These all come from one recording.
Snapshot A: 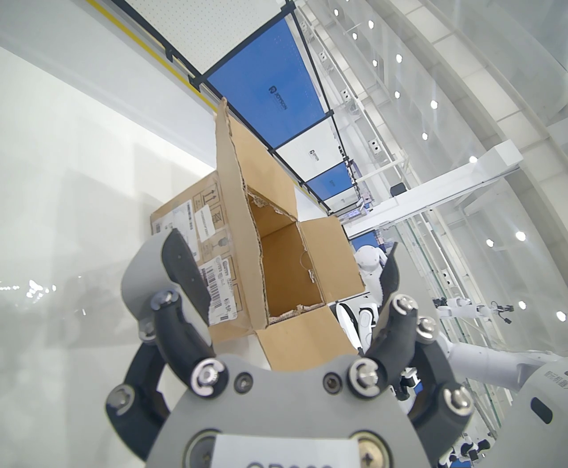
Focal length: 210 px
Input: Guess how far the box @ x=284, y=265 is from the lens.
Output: 0.57m.
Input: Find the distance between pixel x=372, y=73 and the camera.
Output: 5.64m.
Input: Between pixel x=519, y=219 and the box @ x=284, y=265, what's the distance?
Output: 5.98m.
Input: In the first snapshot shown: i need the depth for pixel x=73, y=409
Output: 0.19m.
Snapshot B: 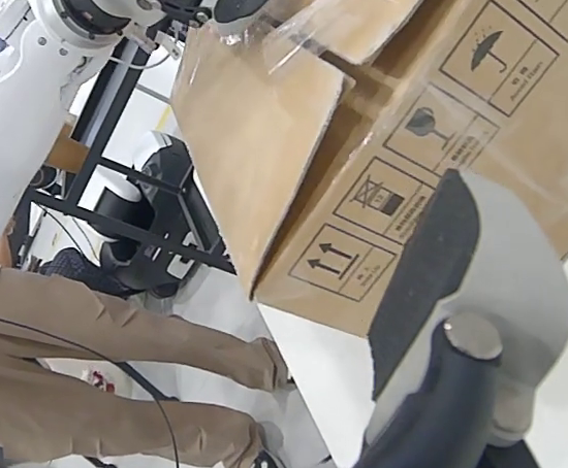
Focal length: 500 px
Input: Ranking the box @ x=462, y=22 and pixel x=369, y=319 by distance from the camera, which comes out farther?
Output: Pixel x=369, y=319.
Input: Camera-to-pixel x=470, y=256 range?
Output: 0.09m.
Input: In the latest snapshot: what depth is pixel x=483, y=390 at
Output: 0.08m.
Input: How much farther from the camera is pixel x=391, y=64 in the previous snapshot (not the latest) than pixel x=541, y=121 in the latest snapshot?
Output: 4.90m.
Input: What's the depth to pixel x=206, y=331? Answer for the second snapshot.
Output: 1.08m.
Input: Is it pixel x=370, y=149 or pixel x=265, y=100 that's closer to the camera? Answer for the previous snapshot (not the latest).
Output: Pixel x=265, y=100.
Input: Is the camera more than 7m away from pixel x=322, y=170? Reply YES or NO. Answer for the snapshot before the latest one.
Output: NO.
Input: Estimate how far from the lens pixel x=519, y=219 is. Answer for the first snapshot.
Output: 4.09m.
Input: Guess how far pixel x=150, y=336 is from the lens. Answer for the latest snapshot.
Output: 1.01m.
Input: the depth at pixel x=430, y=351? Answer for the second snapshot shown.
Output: 0.08m.
